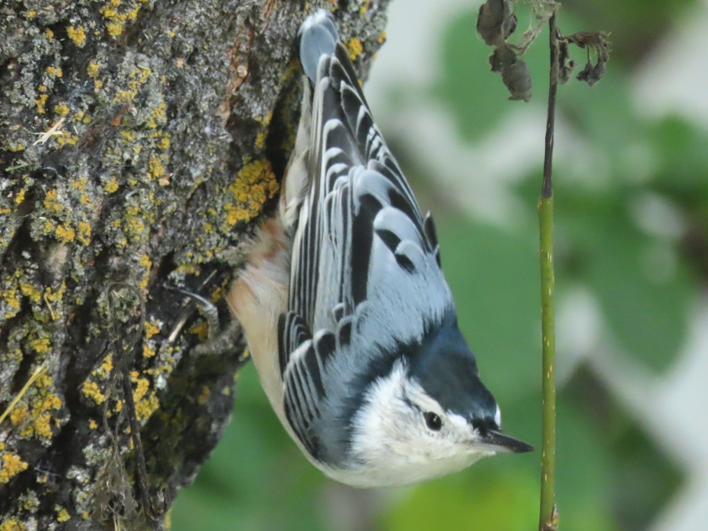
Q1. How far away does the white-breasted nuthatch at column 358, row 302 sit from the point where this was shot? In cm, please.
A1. It's roughly 38 cm from the lens.

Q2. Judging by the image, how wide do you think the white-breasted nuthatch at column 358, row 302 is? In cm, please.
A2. Best guess: 6 cm.

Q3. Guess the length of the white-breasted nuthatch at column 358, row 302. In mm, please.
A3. Somewhere around 130 mm.

